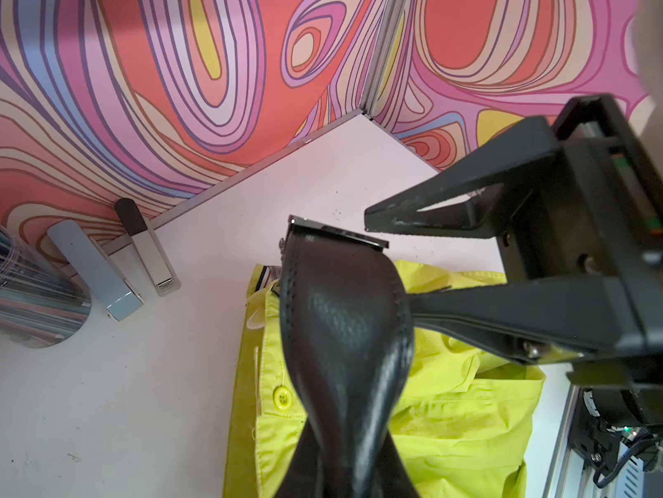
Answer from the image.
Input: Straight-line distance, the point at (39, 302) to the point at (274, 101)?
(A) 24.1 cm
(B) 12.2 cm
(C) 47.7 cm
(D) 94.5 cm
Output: (C) 47.7 cm
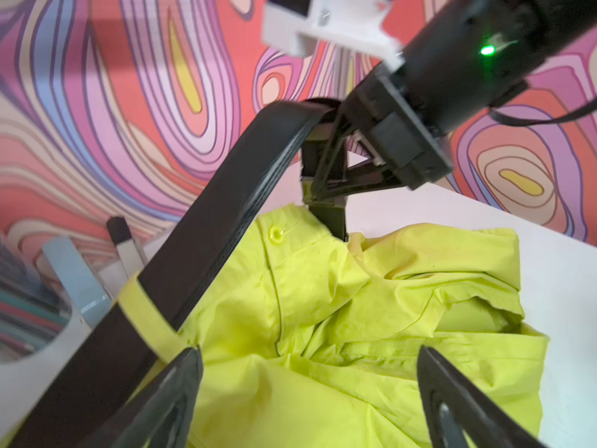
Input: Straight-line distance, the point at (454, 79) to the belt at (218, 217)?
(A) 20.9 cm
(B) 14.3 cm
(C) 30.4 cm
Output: (B) 14.3 cm
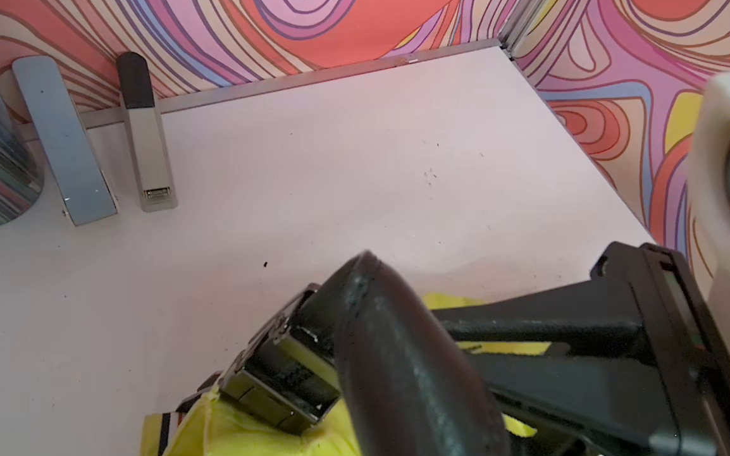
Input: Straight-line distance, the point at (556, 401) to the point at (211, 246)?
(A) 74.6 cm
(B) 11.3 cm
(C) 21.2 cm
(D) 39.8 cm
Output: (D) 39.8 cm
